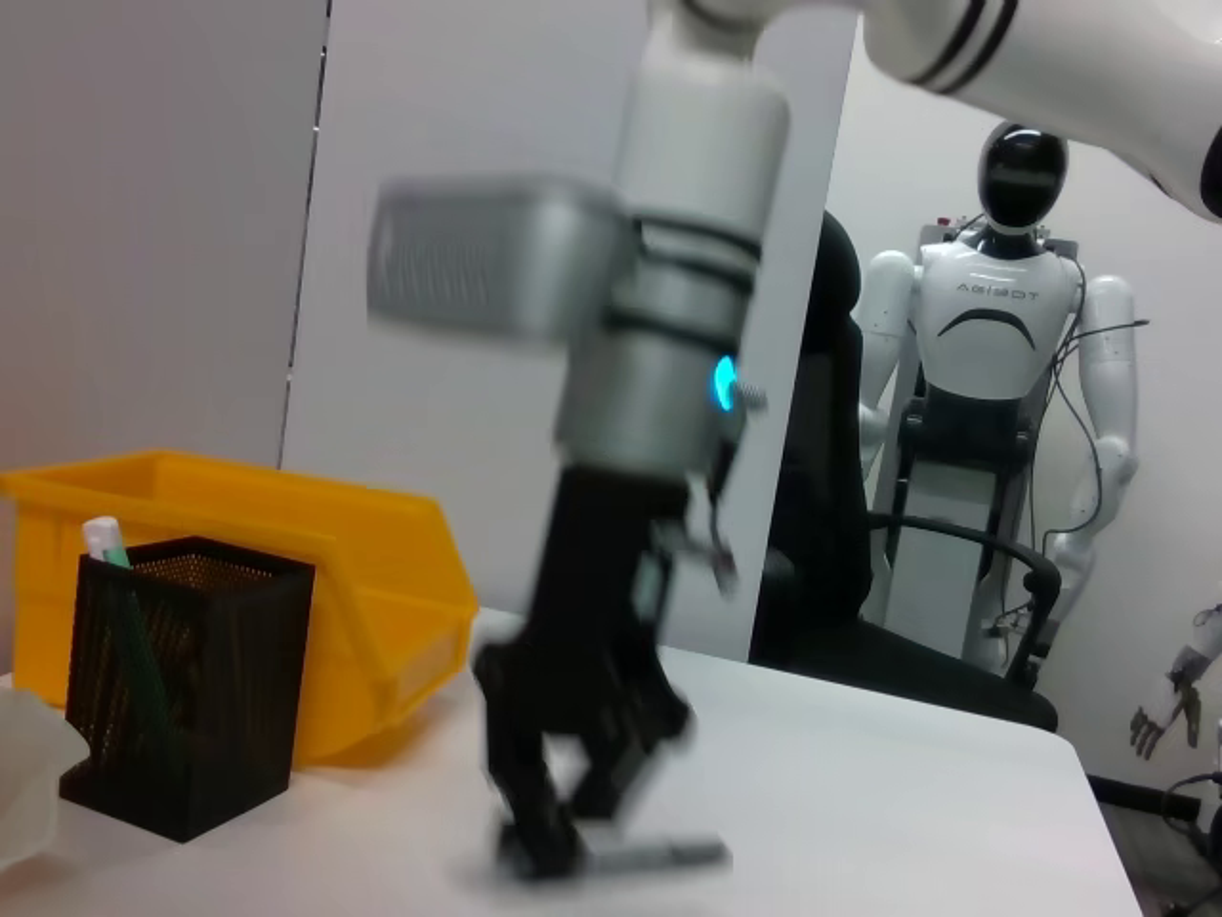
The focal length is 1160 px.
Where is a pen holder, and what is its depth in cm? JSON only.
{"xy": [188, 639], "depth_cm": 47.7}
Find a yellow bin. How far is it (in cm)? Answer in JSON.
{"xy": [392, 616], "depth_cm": 67.5}
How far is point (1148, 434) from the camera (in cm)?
263.0
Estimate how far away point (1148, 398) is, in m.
2.618
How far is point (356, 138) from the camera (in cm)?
90.9
